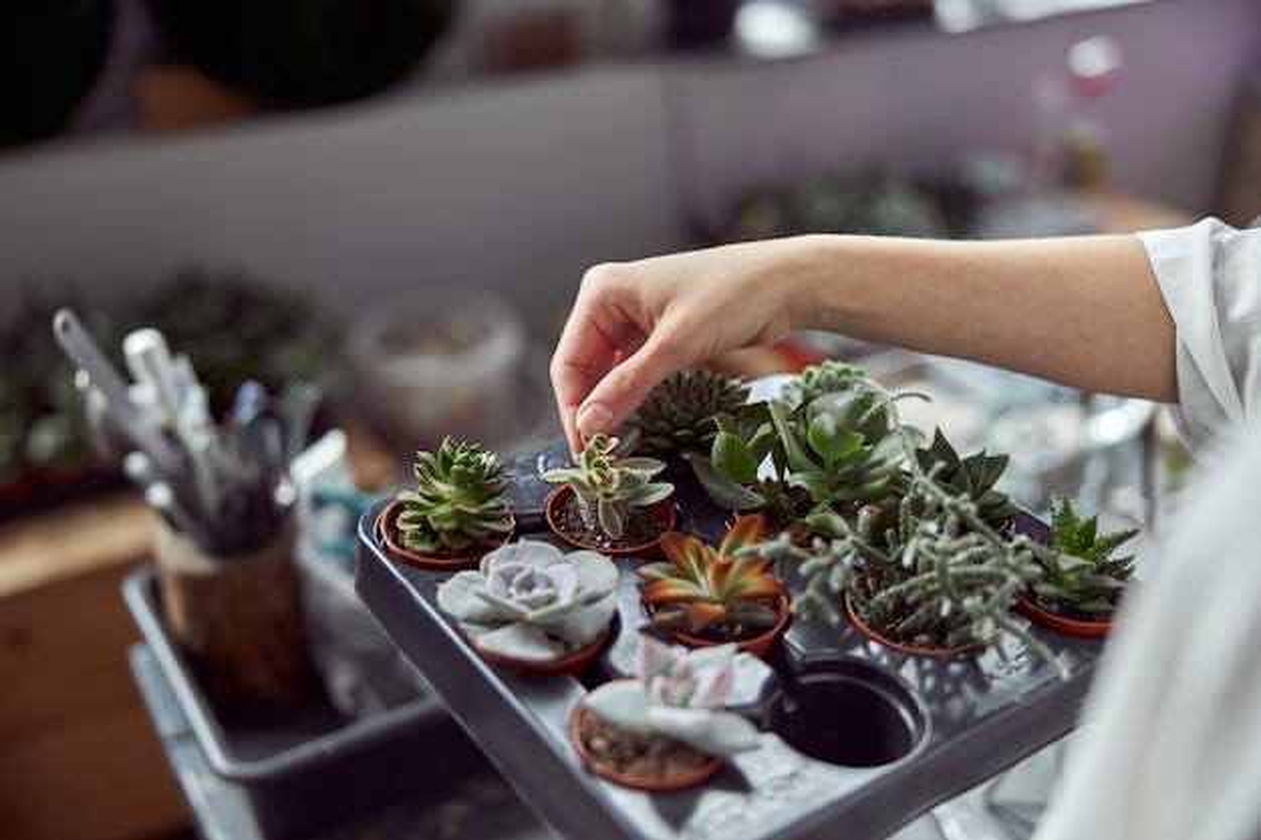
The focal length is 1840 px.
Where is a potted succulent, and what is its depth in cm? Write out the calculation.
Pixel: (921, 575)
Opposite edges: (752, 550), (1034, 579)
Span in pixels = √((1034 - 752)² + (579 - 550)²) = 283 px
Physical span ≈ 11.0 cm
Depth = focal length · physical span / span in pixels = 1840 · 11.0 / 283 = 71.5 cm
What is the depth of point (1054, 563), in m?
0.729
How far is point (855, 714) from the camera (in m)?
0.718
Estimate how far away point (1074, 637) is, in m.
0.715
